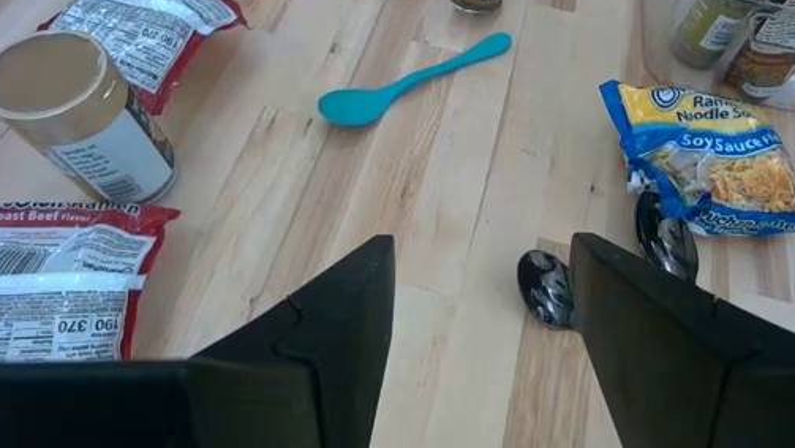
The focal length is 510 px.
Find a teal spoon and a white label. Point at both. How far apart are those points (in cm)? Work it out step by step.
Teal spoon: pixel (351, 106), depth ≈ 38.3 cm
White label: pixel (116, 160), depth ≈ 28.9 cm
Offset in the image plane ≈ 12.5 cm
Depth offset = 38.3 - 28.9 = 9.4 cm
Total distance = √(offset in the image plane² + depth offset²) = √(12.5² + 9.4²) = 15.6 cm
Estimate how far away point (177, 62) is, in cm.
34.0
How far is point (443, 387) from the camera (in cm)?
30.1
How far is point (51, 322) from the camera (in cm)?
26.0
